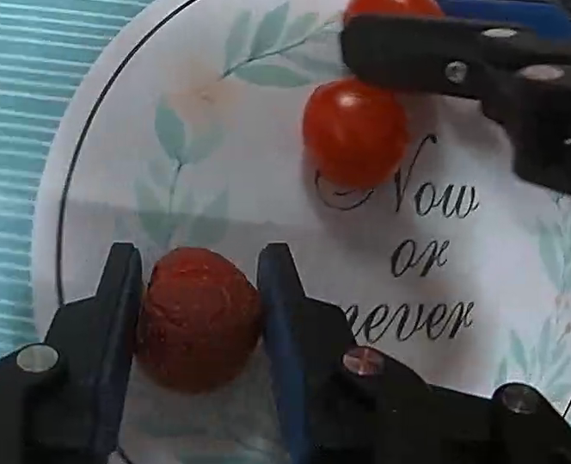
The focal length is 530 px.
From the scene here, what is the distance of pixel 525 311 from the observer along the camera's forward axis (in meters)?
0.168

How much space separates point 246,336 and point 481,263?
9.0cm

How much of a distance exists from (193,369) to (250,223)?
4.7 cm

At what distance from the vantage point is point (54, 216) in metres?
0.125

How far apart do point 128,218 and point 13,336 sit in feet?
0.140

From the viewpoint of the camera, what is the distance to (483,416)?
0.079 metres

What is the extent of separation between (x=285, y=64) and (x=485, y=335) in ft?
0.350

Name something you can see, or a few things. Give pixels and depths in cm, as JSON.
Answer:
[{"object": "cherry tomato", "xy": [391, 1], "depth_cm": 13.3}, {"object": "wrinkled dark-red fruit", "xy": [198, 328], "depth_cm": 10.6}]

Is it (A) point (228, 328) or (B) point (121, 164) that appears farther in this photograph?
(B) point (121, 164)

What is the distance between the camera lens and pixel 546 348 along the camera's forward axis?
0.169 metres

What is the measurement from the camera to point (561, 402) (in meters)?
0.169

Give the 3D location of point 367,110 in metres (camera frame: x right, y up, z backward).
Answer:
(0.022, 0.030, -0.133)

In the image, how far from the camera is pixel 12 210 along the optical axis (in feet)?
0.399

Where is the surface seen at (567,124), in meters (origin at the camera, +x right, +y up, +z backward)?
(0.042, 0.013, -0.069)

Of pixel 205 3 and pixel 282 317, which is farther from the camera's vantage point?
pixel 205 3

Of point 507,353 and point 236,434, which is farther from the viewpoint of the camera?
point 507,353

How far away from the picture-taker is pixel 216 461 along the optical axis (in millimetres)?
130

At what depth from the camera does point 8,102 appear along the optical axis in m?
0.124
